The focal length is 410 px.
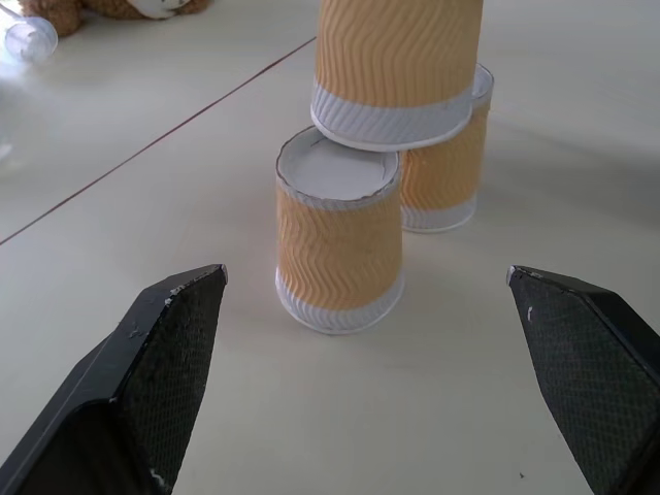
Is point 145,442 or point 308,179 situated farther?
point 308,179

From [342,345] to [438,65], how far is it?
0.438 feet

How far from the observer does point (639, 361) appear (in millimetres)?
60

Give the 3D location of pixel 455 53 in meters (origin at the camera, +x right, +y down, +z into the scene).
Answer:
(0.047, -0.073, 0.151)

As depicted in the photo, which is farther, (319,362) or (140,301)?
(319,362)

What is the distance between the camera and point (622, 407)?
63mm

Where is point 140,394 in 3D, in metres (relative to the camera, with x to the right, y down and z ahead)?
(-0.028, 0.022, 0.060)

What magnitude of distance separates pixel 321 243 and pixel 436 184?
0.303 ft

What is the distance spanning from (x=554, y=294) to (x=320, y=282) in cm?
11.6

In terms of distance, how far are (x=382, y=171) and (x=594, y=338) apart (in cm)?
11.1

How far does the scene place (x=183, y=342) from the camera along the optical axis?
0.074 m

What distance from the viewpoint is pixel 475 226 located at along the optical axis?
256 millimetres

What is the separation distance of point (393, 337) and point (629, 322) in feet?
0.475

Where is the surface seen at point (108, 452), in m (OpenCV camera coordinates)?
(-0.031, 0.029, 0.057)

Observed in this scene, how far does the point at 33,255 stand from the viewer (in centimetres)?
24.5

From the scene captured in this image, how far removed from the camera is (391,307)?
8.56 inches

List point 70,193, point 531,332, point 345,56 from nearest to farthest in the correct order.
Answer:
1. point 531,332
2. point 345,56
3. point 70,193

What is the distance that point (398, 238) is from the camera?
0.192 metres

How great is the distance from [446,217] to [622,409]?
0.192 meters

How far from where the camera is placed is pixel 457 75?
157mm

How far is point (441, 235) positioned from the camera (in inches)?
9.88

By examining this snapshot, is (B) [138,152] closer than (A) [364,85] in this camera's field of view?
No

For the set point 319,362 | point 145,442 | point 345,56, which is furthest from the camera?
point 319,362
